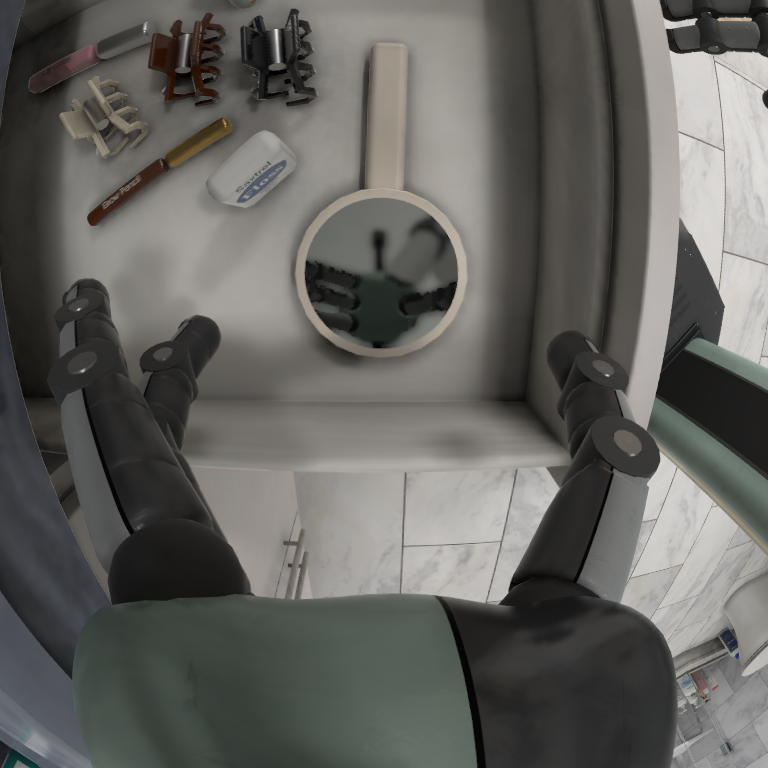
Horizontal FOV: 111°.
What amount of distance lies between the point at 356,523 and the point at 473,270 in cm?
97.5

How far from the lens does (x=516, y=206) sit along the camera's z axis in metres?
0.216

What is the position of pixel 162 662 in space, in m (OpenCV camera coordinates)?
(-0.020, 0.025, 0.026)

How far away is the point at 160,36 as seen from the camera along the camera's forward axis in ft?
0.454

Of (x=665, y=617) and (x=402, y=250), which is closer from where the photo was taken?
(x=402, y=250)

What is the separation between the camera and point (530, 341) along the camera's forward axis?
0.808ft

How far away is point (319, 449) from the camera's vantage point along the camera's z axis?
200mm

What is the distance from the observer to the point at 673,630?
1.447 metres

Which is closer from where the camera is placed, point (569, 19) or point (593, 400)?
point (593, 400)

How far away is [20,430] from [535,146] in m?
0.305

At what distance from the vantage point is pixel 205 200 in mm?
212

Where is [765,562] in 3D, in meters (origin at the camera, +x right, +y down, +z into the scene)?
(2.152, 1.007, 1.337)

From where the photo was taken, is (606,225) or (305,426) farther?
(305,426)

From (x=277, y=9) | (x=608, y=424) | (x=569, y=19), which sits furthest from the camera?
(x=277, y=9)

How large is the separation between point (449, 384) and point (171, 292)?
193 millimetres

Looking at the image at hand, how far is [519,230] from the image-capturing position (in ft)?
0.727

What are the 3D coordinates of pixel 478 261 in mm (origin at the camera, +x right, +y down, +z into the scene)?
(57, -74, 229)

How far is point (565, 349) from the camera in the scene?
12.6cm

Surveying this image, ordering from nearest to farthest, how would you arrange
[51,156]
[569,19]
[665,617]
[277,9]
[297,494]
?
[569,19], [277,9], [51,156], [297,494], [665,617]

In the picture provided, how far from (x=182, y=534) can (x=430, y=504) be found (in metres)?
1.074

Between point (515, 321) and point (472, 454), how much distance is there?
3.81 inches

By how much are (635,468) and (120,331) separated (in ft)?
0.982

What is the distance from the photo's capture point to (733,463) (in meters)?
0.402
